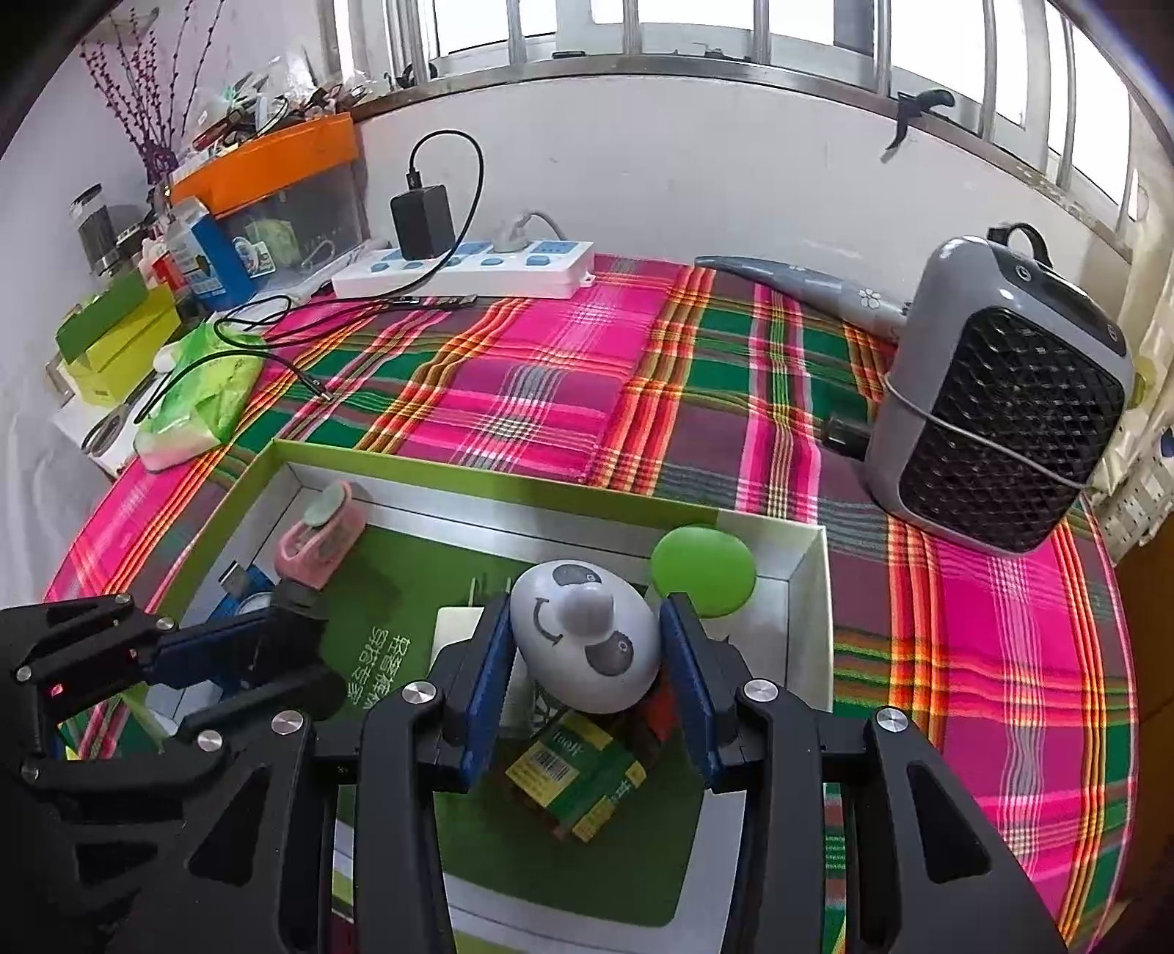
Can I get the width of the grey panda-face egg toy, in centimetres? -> Around 3.6 cm.
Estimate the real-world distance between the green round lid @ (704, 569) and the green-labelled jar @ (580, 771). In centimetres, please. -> Around 6.8 cm.
